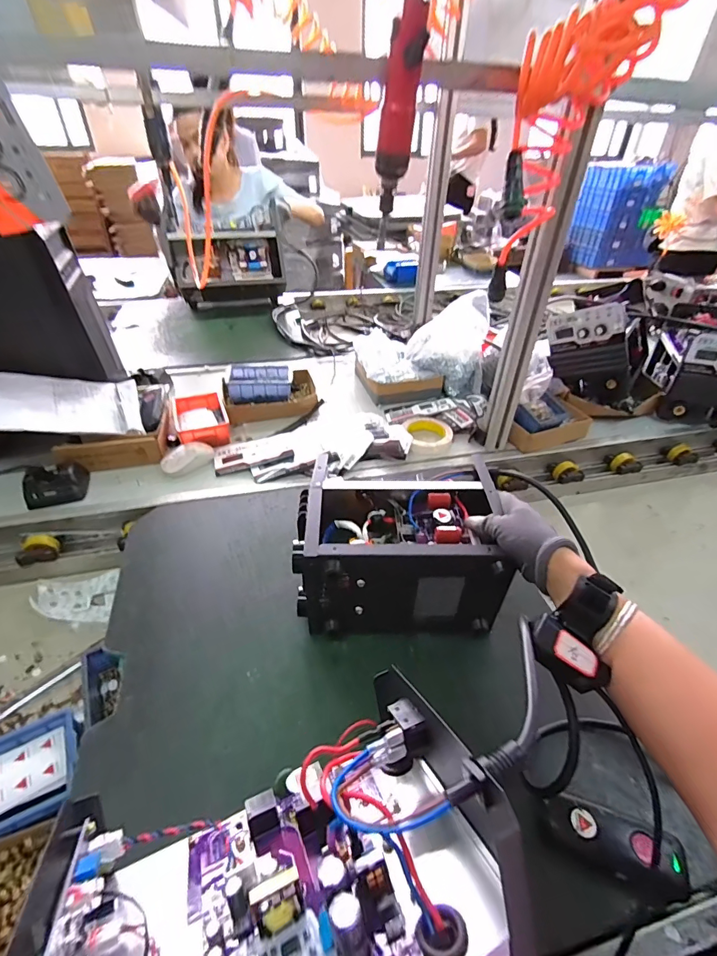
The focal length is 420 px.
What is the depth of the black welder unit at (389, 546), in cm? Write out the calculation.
Endpoints: (291, 567), (515, 567)
Physical size ≈ 28.3 cm
Size in the image = 515 - 291 = 224 px
Distance from the camera = focal length * physical size / size in the image = 420 * 28.3 / 224 = 53.1 cm
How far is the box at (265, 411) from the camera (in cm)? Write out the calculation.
Endpoints: (224, 406), (315, 391)
Physical size ≈ 20.7 cm
Size in the image = sqrt((315 - 224)^2 + (406 - 391)^2) = 92 px
Distance from the camera = focal length * physical size / size in the image = 420 * 20.7 / 92 = 94.5 cm
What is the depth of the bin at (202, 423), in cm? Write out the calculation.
Endpoints: (174, 420), (228, 420)
Physical size ≈ 11.1 cm
Size in the image = 228 - 174 = 54 px
Distance from the camera = focal length * physical size / size in the image = 420 * 11.1 / 54 = 86.3 cm
